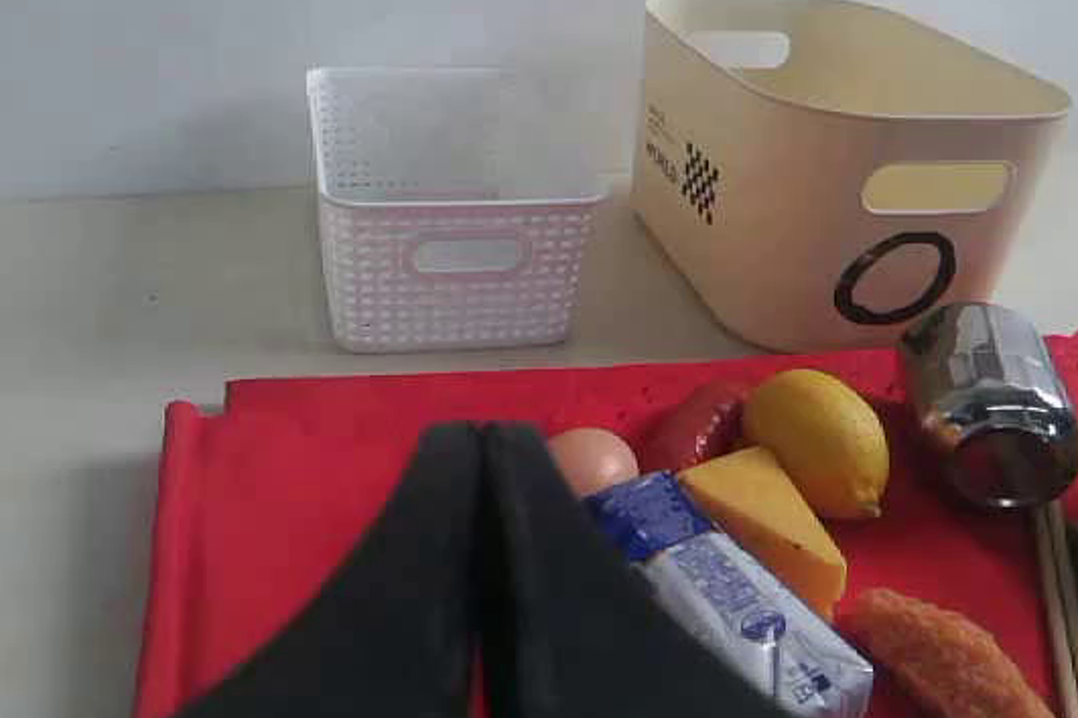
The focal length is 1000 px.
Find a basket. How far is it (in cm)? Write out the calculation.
Location: (453, 213)
Edge pixels: (319, 209), (591, 209)
Size in pixels = 591 − 319 = 272 px
Physical size ≈ 13.3 cm
Depth = focal length × physical size ÷ size in pixels = 1000 × 13.3 ÷ 272 = 48.9 cm
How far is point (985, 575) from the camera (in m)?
0.396
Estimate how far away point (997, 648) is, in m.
0.341
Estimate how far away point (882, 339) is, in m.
0.536
